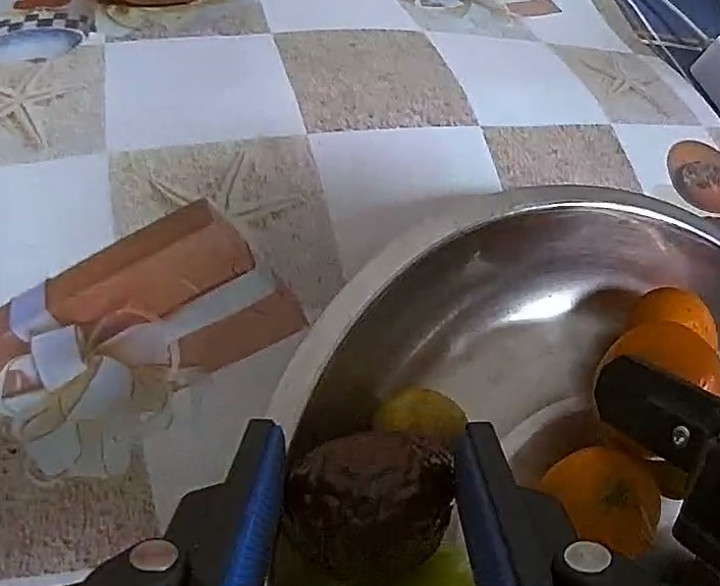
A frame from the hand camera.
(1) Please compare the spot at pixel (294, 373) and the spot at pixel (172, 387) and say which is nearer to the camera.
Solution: The spot at pixel (294, 373) sits closer.
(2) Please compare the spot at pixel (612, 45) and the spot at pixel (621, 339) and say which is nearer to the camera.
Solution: The spot at pixel (621, 339) sits closer.
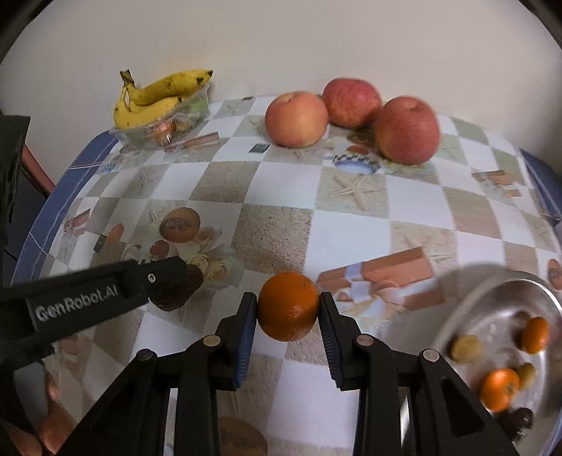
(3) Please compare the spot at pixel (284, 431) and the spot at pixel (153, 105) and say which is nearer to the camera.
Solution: The spot at pixel (284, 431) sits closer.
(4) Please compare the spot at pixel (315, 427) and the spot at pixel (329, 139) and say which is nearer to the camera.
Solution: The spot at pixel (315, 427) sits closer.
